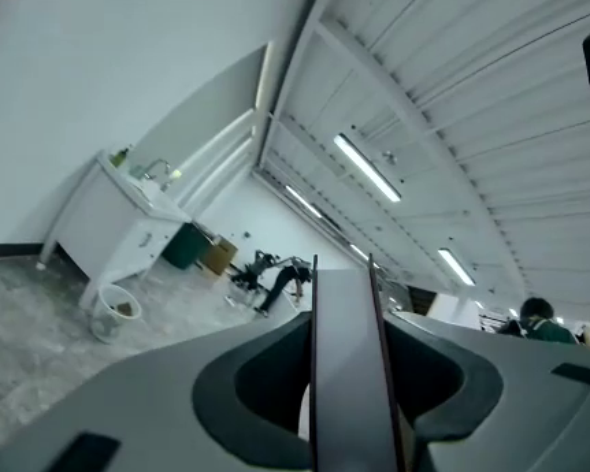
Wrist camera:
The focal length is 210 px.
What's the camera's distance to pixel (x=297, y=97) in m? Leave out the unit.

2.61

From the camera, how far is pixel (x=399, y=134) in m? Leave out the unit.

1.98

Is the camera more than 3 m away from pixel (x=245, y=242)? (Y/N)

Y

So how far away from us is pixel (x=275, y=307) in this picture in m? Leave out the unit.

3.85

